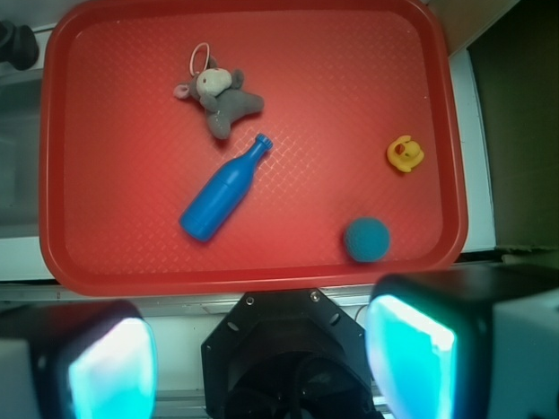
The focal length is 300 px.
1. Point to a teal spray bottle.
Teal spray bottle not found
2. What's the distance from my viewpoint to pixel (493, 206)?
About 30.5 cm
